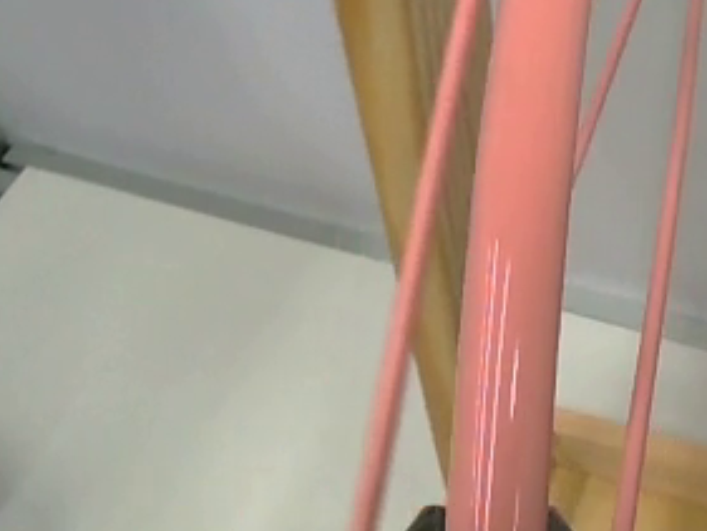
Q1. At what distance from the camera does the spot at (441, 79) appear?
Options: 22cm | 36cm
A1. 22cm

Q2. Quick one: depth of the spot at (338, 358)?
Options: 282cm | 139cm | 68cm | 571cm
A2. 68cm

Q3. For this image, determine the depth of the spot at (620, 210).
Options: 114cm | 62cm
A3. 62cm

